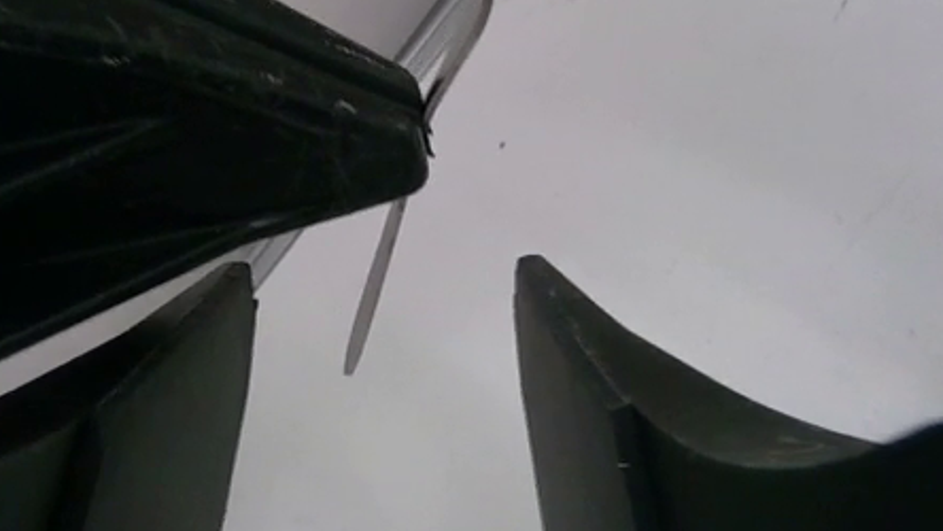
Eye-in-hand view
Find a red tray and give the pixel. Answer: The camera can't see the red tray from here.
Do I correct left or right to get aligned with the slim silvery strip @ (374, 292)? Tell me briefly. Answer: Left, that's it.
